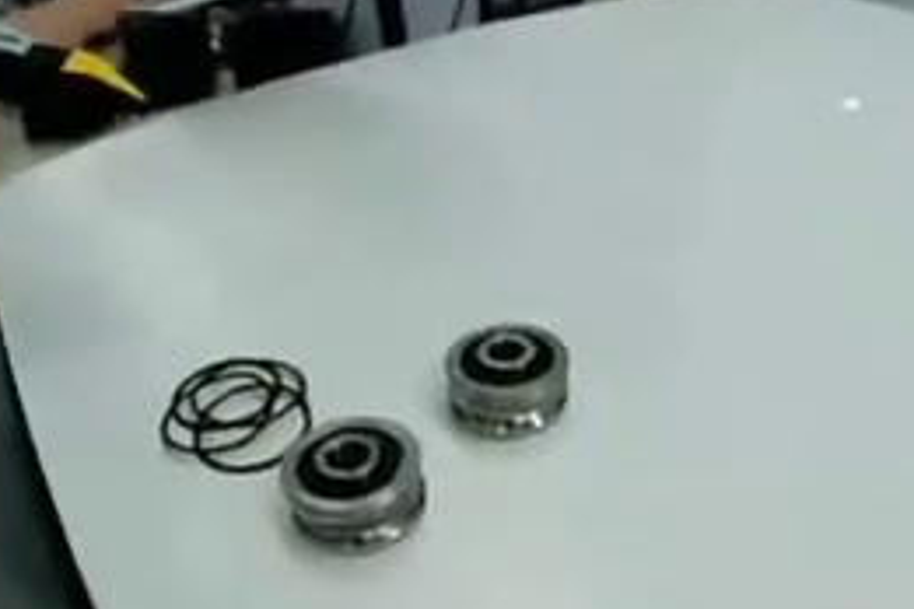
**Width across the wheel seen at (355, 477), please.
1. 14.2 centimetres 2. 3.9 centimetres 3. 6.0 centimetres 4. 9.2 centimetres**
2

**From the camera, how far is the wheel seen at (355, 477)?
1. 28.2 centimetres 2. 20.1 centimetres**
2

